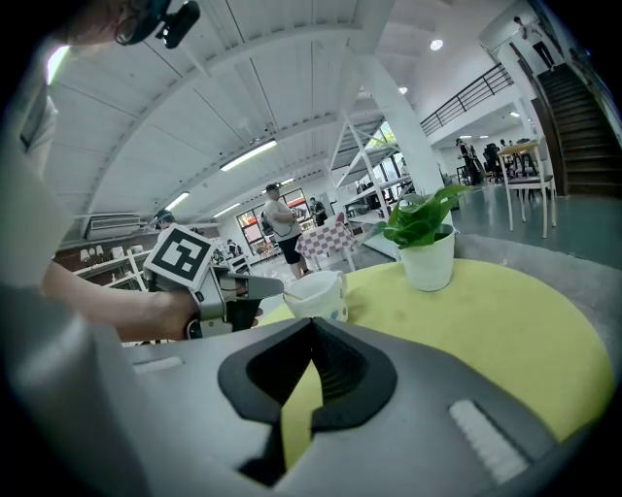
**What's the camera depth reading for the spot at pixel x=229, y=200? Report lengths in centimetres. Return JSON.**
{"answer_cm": 418}

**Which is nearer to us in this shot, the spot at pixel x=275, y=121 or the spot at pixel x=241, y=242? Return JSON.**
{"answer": "spot at pixel x=275, y=121"}

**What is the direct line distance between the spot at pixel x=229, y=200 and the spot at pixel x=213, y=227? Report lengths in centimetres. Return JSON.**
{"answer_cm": 112}

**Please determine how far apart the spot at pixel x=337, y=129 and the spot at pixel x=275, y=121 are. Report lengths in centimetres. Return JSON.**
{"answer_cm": 138}

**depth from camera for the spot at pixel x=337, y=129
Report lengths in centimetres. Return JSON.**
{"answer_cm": 267}

